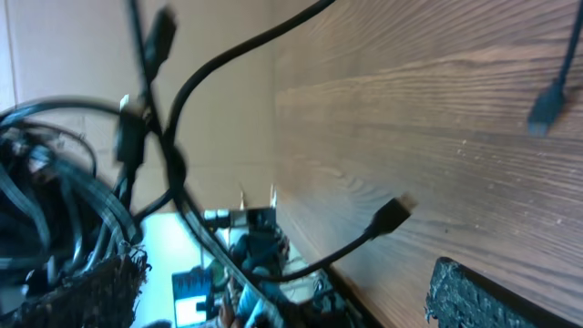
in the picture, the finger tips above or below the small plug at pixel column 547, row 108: below
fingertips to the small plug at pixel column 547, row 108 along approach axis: 143 mm
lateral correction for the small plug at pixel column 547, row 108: right
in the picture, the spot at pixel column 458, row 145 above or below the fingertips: above
